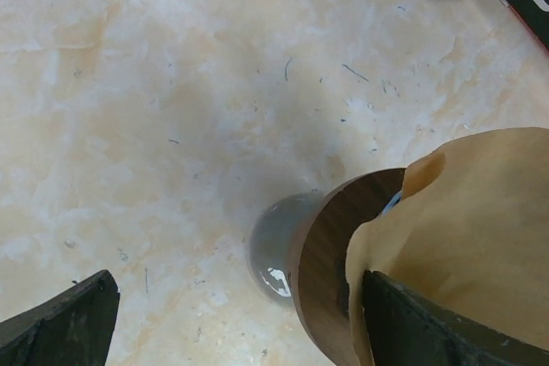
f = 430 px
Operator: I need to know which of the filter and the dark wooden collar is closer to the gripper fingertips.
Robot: The dark wooden collar.
